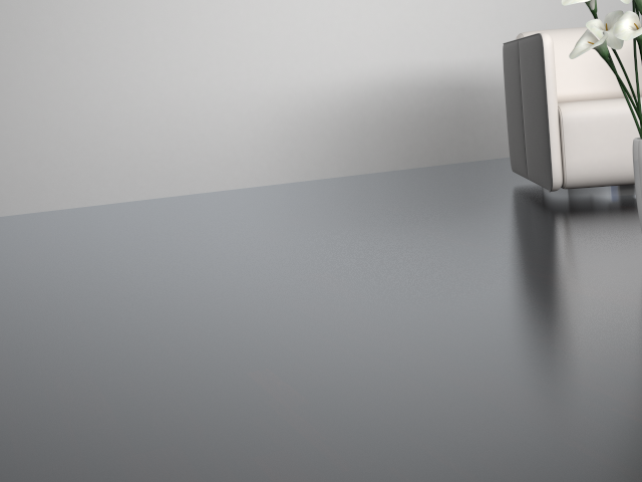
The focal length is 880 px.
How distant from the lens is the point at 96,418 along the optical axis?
151 centimetres

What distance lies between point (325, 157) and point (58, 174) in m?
1.42

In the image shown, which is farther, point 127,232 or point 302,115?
point 302,115

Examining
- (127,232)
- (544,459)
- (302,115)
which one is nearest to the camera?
(544,459)

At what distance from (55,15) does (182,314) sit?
2709mm

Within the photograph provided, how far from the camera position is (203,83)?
464 centimetres

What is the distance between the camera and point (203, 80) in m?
4.64

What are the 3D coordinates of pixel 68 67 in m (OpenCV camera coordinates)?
(-1.25, -0.85, 4.38)

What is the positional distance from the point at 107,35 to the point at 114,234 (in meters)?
1.39

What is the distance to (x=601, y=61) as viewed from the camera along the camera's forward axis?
3.81 meters

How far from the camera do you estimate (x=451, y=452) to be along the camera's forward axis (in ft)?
4.10

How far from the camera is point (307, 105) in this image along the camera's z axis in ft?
16.0

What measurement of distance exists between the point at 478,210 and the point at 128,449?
7.27 feet

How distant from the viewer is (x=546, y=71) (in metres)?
3.24

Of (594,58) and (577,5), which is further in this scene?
(577,5)

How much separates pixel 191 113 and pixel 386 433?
352 cm

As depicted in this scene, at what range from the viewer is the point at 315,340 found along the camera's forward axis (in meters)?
1.83

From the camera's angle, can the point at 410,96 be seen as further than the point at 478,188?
Yes

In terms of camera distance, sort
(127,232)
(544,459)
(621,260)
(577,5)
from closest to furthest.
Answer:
1. (544,459)
2. (621,260)
3. (127,232)
4. (577,5)

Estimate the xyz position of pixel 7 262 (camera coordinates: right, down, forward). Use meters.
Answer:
(-1.03, 0.06, 3.05)

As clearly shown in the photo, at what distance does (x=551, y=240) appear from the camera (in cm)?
266

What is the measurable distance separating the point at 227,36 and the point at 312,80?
0.54 meters

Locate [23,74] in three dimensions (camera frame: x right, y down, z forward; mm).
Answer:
(-1441, -802, 4304)
